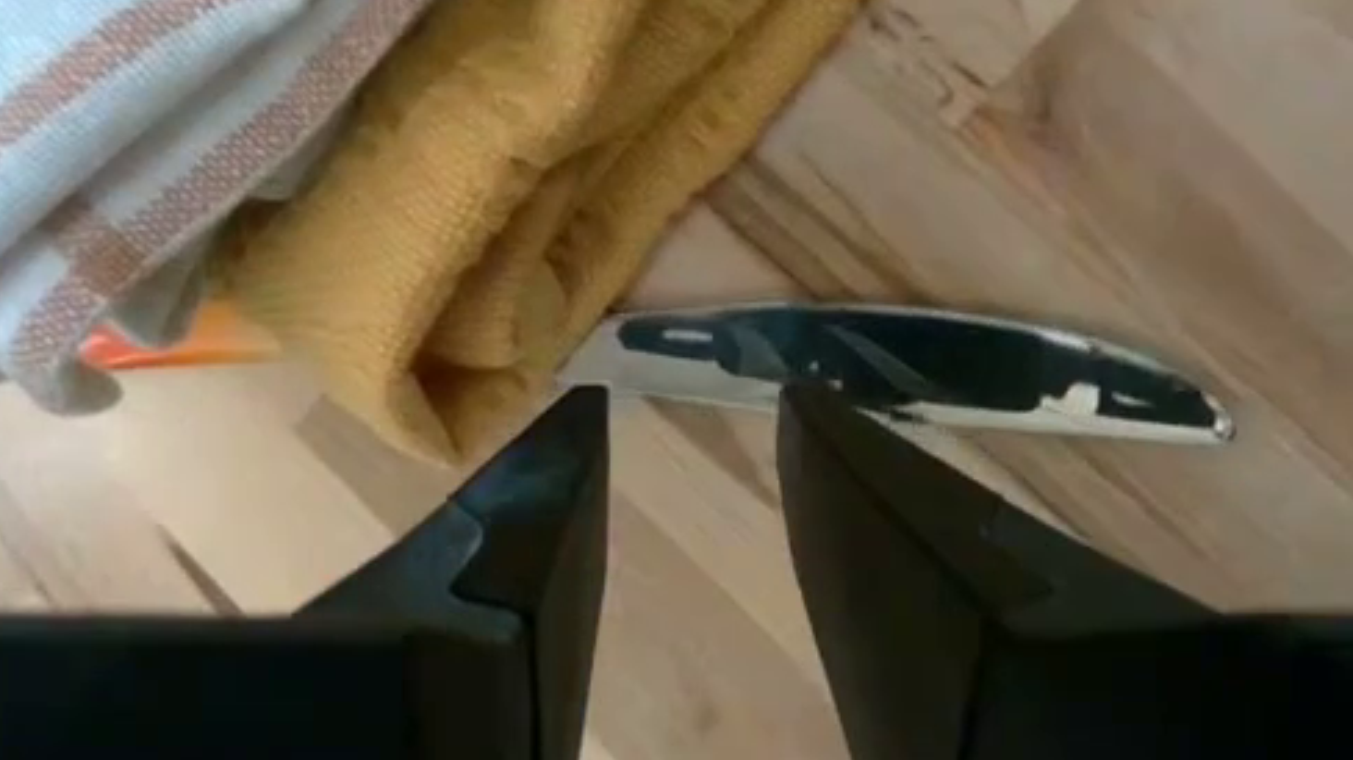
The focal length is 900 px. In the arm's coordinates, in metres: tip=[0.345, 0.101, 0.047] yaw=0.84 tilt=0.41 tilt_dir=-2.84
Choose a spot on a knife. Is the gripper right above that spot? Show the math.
Knife: at (902, 370)
Going straight down, the gripper lands at: (785, 337)
Gap right in the picture ≈ 0.020 m
Gap up in the picture ≈ -0.004 m
Picture right, in the arm's axes = (cos(yaw), sin(yaw)) = (cos(0.84), sin(0.84)) = (0.667, 0.745)
Picture up, in the arm's axes = (-sin(yaw), cos(yaw)) = (-0.745, 0.667)
Move = gap right × picture right + gap up × picture up = 0.020 × (0.667, 0.745) + (-0.004) × (-0.745, 0.667) = (0.016, 0.012) m
Goal = tip + move = (0.345, 0.101) + (0.016, 0.012) = (0.361, 0.113) m
Length of the move = √(0.016² + 0.012²) = 0.02000 m
Lined up (within 0.02 m)? 0.02000 ≥ 0.02, so no
